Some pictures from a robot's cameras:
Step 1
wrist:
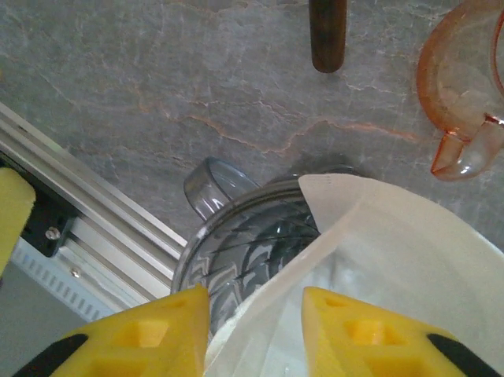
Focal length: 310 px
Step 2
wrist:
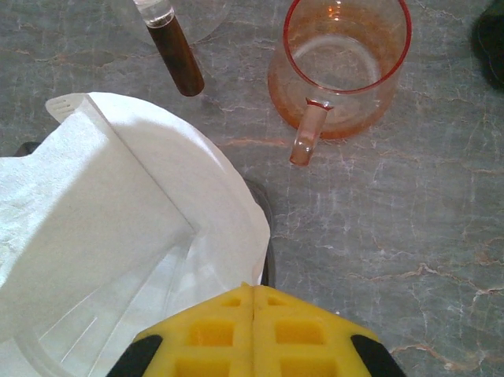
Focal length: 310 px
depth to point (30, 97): 30 centimeters.
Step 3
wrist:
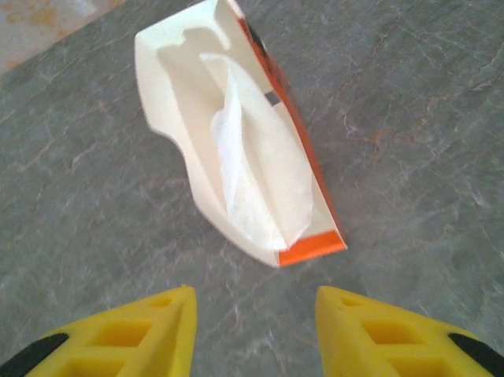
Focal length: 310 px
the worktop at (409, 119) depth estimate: 24 centimeters.
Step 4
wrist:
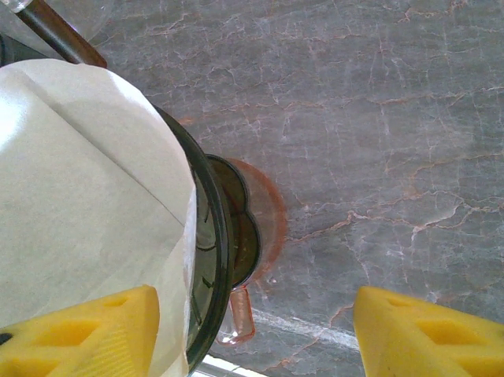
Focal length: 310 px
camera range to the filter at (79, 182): 12 centimeters.
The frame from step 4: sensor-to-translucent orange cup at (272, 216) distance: 25 centimeters.
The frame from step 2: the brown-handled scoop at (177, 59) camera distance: 22 centimeters.
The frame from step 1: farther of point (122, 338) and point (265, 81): Point (265, 81).
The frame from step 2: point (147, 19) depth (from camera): 19 centimeters.
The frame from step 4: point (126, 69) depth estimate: 28 centimeters.
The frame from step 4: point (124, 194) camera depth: 12 centimeters.
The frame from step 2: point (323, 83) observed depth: 27 centimeters.
